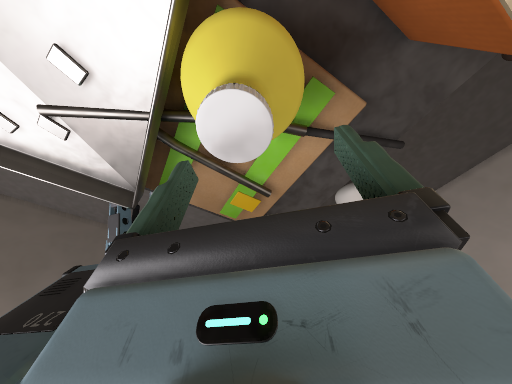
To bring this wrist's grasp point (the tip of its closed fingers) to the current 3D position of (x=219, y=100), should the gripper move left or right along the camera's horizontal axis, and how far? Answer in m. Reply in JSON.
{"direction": "left", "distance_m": 0.031}

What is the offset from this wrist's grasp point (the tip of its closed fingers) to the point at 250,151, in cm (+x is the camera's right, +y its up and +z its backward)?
(-0.8, 0.9, -2.8)

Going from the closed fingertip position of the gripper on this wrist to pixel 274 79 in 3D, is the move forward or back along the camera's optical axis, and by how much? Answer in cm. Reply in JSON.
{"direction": "forward", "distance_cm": 5.0}

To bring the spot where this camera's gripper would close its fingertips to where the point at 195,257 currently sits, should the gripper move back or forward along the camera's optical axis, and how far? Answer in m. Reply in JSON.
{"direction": "back", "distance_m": 0.088}

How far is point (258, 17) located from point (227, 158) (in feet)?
0.487

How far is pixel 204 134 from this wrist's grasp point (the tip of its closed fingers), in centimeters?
5.5

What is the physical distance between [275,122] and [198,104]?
92 millimetres

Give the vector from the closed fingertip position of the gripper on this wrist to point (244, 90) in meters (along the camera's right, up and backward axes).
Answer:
(-0.012, 0.049, 0.003)

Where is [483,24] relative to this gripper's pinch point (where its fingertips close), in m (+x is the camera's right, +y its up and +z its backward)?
(0.228, 0.142, -0.046)

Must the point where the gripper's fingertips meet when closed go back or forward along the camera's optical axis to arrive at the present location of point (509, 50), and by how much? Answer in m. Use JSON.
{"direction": "forward", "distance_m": 0.053}

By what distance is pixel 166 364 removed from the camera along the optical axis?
41 millimetres

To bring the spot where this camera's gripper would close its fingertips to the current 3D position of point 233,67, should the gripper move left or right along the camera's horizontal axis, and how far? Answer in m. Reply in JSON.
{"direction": "left", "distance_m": 0.024}

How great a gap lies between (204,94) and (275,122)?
3.34 inches

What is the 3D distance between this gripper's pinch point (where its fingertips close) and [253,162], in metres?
0.371

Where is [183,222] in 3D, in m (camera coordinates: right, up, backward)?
(-0.690, -0.290, -1.845)

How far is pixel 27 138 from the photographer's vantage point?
452 mm

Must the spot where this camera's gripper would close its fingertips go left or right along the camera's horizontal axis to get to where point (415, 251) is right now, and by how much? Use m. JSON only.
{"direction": "right", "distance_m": 0.036}

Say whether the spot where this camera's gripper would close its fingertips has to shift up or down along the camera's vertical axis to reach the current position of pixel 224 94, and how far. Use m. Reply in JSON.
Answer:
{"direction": "up", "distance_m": 0.045}

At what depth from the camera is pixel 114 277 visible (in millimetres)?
64

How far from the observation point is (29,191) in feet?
5.233
